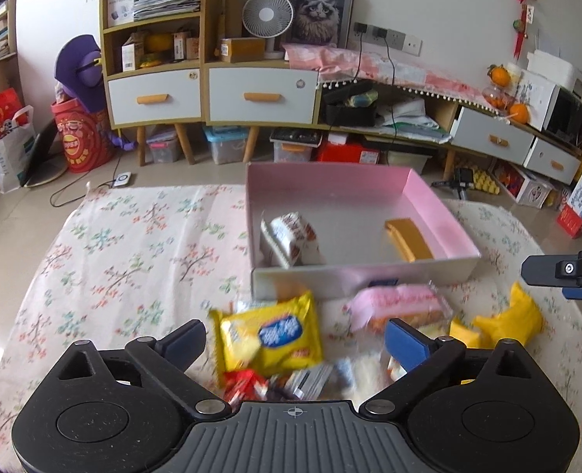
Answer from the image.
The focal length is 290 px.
| the surface at (267, 398) depth value (m) | 0.172 |
| the surface at (414, 298) depth value (m) | 0.244 |
| the surface at (261, 23) depth value (m) | 0.813 |
| the surface at (409, 40) depth value (m) | 0.970 |
| the surface at (485, 124) depth value (m) | 0.906 |
| the surface at (478, 310) depth value (m) | 0.273 |
| estimated depth of the surface at (427, 152) (m) | 1.067 |
| distance the surface at (409, 40) to the surface at (267, 398) (m) | 1.354 |
